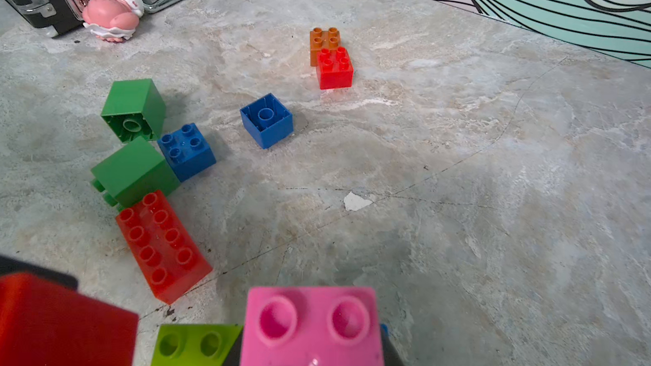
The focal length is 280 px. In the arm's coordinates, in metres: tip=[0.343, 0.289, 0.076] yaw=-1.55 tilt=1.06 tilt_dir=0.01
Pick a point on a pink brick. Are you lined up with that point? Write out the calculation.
Pink brick: at (309, 357)
Going straight down, the gripper lands at: (307, 332)
Gap right in the image ≈ -0.001 m
Gap up in the image ≈ -0.008 m
Image right, in the arm's axes = (cos(yaw), sin(yaw)) = (cos(-1.55), sin(-1.55)) = (0.021, -1.000)
Image up, in the arm's axes = (-sin(yaw), cos(yaw)) = (1.000, 0.021)
Move = gap right · image right + gap up · image up = -0.001 · (0.021, -1.000) + (-0.008) · (1.000, 0.021) = (-0.008, 0.001) m
Target = tip + move = (0.343, 0.289) + (-0.008, 0.001) = (0.335, 0.290) m
Length of the move = √((-0.008)² + 0.001²) = 0.008 m
Lined up (within 0.02 m)? 0.008 < 0.02, so yes
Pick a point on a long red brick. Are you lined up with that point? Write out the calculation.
Long red brick: at (163, 245)
Going straight down, the gripper lands at: (307, 332)
Gap right in the image ≈ -0.090 m
Gap up in the image ≈ 0.052 m
Image right, in the arm's axes = (cos(yaw), sin(yaw)) = (cos(-1.55), sin(-1.55)) = (0.021, -1.000)
Image up, in the arm's axes = (-sin(yaw), cos(yaw)) = (1.000, 0.021)
Move = gap right · image right + gap up · image up = -0.090 · (0.021, -1.000) + 0.052 · (1.000, 0.021) = (0.050, 0.091) m
Target = tip + move = (0.343, 0.289) + (0.050, 0.091) = (0.393, 0.380) m
Length of the move = √(0.050² + 0.091²) = 0.104 m
Lined up (within 0.02 m)? 0.104 ≥ 0.02, so no
